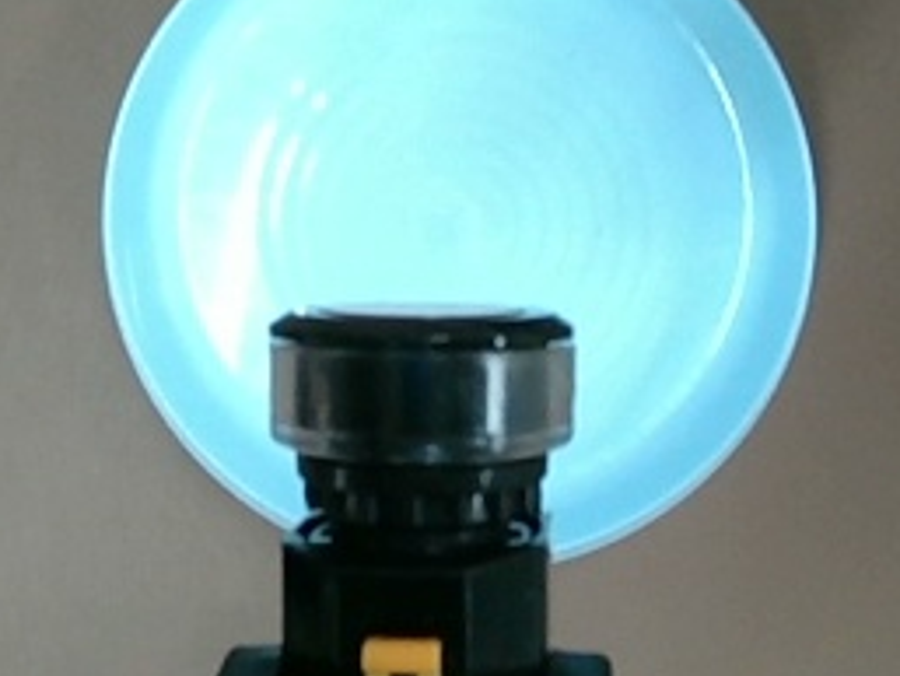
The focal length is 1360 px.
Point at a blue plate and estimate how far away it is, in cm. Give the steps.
Location: (467, 89)
Edges: (108, 164), (814, 245)
Size in the image = √((814 − 108)² + (245 − 164)²) = 711 px
Actual size ≈ 18.5 cm
Depth = focal length × actual size ÷ size in the image = 1360 × 18.5 ÷ 711 = 35.4 cm
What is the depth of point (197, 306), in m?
0.37
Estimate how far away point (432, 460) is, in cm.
14.3
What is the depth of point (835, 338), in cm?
37.8
